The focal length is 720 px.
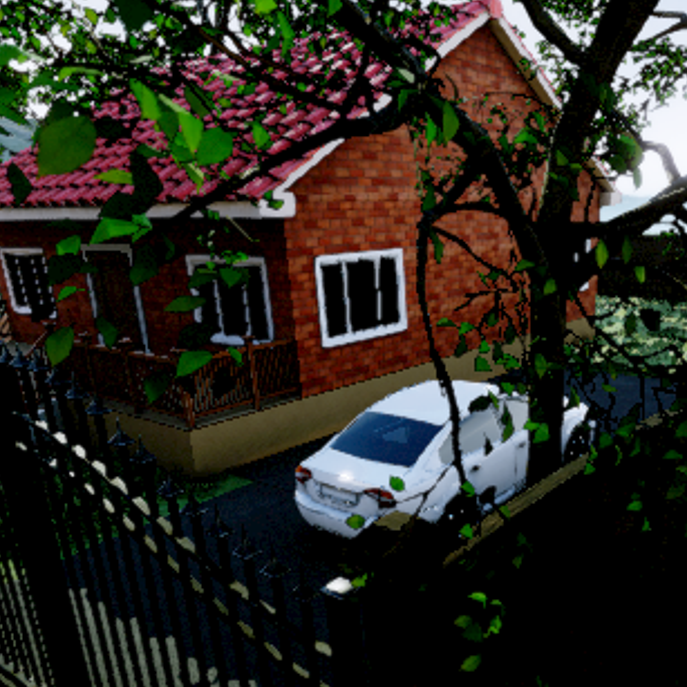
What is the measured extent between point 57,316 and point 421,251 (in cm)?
1574

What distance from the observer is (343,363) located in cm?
1215

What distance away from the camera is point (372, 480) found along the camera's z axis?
23.5ft

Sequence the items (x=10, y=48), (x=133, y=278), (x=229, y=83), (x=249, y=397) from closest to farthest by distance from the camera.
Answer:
(x=10, y=48), (x=133, y=278), (x=229, y=83), (x=249, y=397)

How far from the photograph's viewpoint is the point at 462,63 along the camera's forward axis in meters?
13.7

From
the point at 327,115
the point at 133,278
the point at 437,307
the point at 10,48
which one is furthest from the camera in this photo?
the point at 437,307

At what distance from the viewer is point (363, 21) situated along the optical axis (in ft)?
7.25

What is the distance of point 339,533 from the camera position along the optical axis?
7448 millimetres

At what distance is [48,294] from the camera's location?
17028 millimetres

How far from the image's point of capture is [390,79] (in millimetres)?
1412

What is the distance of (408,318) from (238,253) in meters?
6.76

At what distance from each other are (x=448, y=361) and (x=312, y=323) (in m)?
3.58

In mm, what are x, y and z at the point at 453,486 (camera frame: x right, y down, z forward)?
(1157, 1520, 7351)

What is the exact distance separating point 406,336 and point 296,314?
2.55 metres

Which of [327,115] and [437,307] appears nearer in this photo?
[327,115]

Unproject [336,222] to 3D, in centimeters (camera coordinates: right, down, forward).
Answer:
(-1, -180, 1186)

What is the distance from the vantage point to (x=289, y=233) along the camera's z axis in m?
11.2

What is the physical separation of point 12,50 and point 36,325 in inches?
702

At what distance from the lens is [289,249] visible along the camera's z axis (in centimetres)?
1126

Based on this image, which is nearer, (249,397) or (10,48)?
(10,48)

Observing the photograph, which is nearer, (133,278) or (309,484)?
(133,278)

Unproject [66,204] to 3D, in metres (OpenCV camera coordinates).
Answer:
(-4.66, -2.25, 14.32)

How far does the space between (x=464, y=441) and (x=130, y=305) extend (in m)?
8.36
